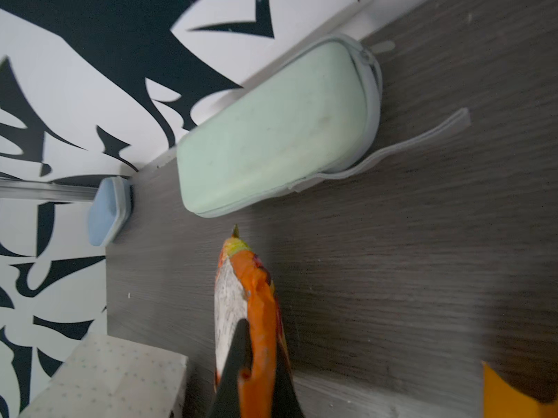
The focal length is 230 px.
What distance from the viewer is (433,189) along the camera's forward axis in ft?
0.403

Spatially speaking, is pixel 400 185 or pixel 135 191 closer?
pixel 400 185

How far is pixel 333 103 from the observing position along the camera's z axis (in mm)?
122

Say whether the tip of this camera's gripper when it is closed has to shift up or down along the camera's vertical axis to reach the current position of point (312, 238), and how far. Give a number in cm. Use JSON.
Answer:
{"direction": "up", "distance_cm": 3.1}

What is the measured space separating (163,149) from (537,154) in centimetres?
40.9

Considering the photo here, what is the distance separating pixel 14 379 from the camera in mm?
447

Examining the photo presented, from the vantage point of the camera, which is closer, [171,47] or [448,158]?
[448,158]

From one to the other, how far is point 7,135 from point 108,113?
162mm

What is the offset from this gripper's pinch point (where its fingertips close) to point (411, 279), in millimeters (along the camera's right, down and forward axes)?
(75, -16, 33)

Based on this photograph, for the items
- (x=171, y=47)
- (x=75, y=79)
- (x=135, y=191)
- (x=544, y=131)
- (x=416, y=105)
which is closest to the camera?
(x=544, y=131)

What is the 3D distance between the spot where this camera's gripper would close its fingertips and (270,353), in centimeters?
2.7

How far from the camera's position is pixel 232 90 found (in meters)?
0.248

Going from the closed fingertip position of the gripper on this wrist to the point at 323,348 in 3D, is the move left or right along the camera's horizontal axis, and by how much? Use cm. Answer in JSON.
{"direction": "right", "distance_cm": 3.5}

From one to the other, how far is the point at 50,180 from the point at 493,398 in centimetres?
70.0

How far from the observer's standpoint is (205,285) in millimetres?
256

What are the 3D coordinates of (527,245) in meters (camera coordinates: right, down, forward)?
(0.103, 0.014, 0.101)

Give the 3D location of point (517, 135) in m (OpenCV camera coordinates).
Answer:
(0.102, -0.030, 0.105)

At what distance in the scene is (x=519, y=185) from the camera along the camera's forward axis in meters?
0.104

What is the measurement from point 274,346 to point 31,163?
1.795ft

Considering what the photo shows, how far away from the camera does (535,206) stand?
3.96 inches

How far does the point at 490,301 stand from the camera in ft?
0.353

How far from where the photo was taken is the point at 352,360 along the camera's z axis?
145mm

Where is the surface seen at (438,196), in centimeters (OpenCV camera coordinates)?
(8.0, -0.6, 12.1)

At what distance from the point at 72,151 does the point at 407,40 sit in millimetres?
464

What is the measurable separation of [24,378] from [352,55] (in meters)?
0.769

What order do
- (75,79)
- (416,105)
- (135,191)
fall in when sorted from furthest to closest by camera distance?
(135,191) → (75,79) → (416,105)
